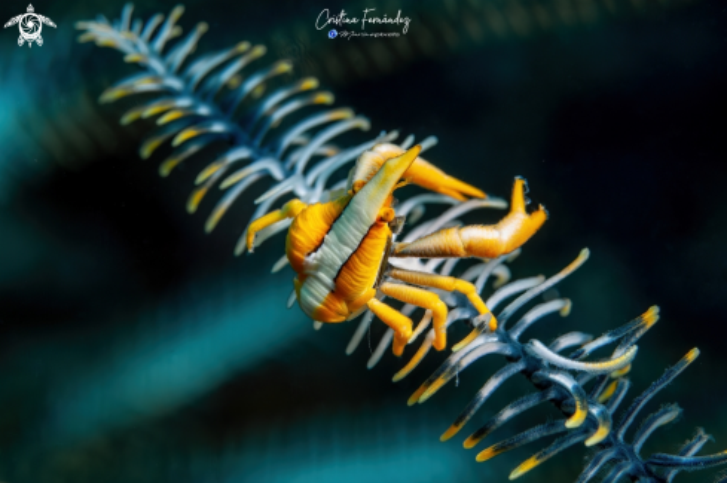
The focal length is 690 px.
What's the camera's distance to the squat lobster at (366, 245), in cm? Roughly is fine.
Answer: I'd say 3 cm.
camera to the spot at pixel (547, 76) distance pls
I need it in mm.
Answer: Somewhere near 51 mm.
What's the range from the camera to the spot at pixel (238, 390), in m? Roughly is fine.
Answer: About 0.05 m.
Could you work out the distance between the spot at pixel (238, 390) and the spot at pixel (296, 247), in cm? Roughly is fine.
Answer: Straight line: 2 cm.
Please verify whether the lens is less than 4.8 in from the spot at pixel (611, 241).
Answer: Yes.
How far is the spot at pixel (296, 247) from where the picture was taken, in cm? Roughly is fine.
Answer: Close to 4 cm.
